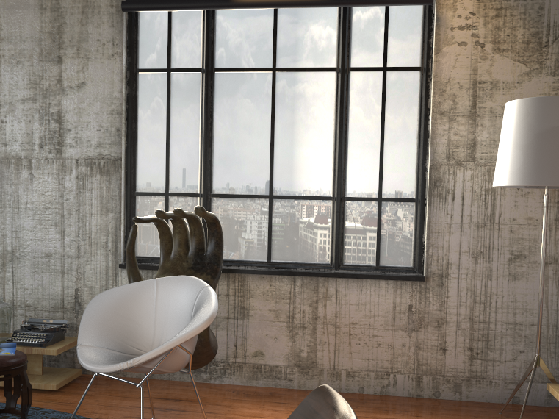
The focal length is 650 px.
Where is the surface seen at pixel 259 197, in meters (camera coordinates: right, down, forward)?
(-0.17, -0.10, 5.41)

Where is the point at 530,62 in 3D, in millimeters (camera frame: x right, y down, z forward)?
(1894, -1102, 5045)

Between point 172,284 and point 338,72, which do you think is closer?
point 172,284

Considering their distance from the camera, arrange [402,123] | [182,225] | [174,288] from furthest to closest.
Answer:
[402,123], [182,225], [174,288]

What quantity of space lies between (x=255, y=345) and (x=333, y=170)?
1.57 metres

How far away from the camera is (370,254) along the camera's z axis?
5.31 meters

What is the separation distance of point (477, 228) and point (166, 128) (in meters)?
2.65

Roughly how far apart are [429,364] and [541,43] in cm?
260

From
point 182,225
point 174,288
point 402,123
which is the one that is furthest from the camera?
point 402,123

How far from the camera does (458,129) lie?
5113 millimetres

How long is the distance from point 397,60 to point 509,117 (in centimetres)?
119

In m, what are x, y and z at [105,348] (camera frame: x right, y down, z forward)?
(-1.07, 0.86, 3.94)

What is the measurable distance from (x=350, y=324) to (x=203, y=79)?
2353 millimetres

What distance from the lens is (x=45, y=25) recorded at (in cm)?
552

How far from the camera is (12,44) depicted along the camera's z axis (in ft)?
18.3

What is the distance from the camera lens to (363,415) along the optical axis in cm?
467

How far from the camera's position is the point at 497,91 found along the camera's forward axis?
5075 millimetres

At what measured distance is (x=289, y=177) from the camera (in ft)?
17.7

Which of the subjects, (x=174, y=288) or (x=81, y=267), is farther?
(x=81, y=267)

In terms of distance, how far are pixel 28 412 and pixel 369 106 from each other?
11.2 feet

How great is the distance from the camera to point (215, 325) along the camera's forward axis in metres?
5.37

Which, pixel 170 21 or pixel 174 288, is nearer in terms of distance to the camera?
pixel 174 288

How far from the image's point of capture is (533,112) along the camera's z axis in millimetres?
4247
